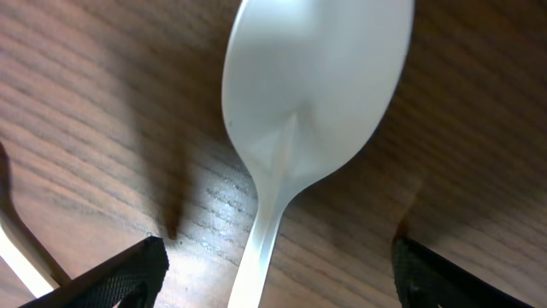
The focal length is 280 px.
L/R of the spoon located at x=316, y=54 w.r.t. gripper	right
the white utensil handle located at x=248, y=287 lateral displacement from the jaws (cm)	left: 1
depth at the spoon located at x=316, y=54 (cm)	7
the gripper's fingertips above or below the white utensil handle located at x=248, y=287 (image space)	above
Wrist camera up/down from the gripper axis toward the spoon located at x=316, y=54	up
